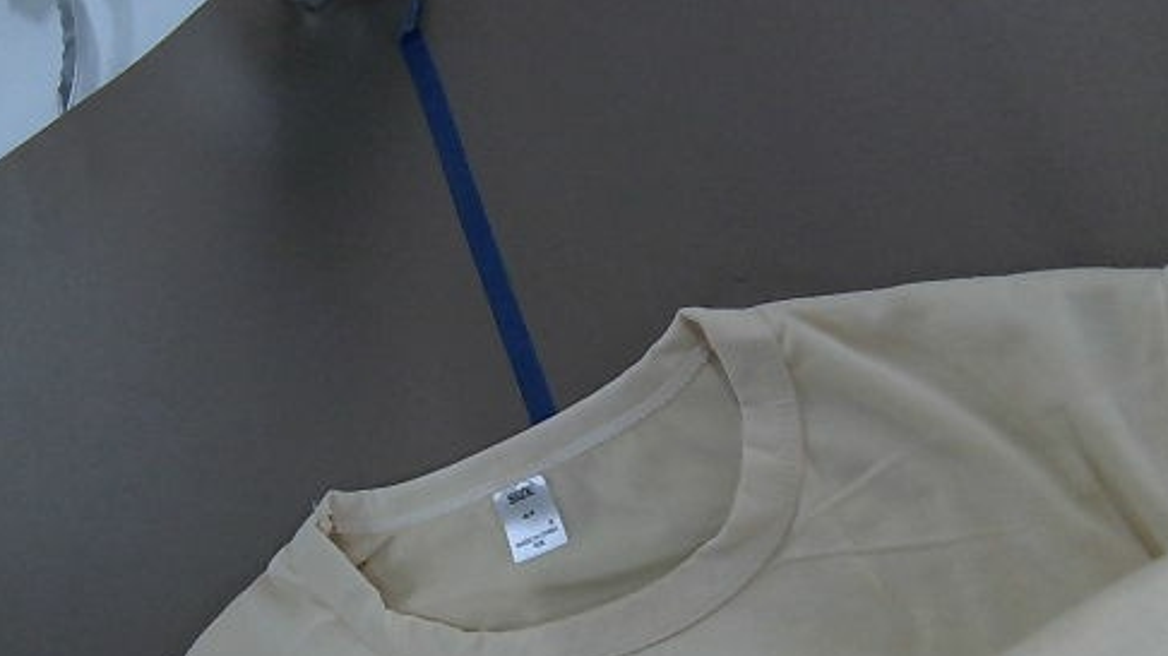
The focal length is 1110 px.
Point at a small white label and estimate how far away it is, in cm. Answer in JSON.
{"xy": [529, 513], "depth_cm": 37.8}
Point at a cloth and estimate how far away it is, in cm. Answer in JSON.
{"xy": [902, 633], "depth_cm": 32.4}
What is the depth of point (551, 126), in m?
0.382
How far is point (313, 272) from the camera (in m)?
0.423
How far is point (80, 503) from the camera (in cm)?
47.2
